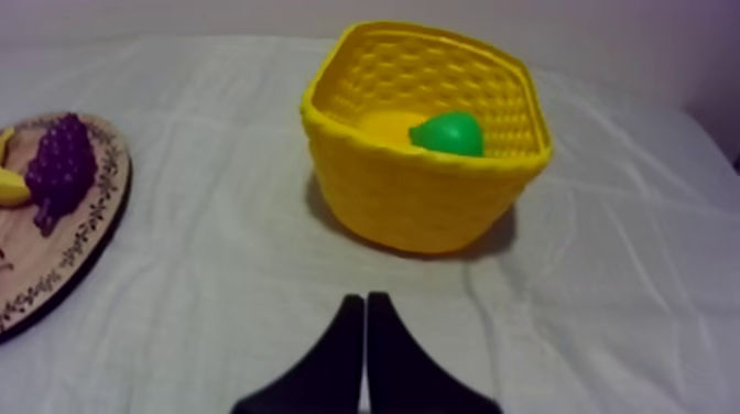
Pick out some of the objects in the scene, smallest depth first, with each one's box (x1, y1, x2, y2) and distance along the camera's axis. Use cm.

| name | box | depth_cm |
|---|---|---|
| round wooden plate | [0, 113, 131, 342] | 25.1 |
| purple toy grapes | [25, 113, 97, 237] | 28.6 |
| green toy pear | [410, 112, 483, 156] | 34.9 |
| yellow basket | [301, 22, 552, 253] | 43.3 |

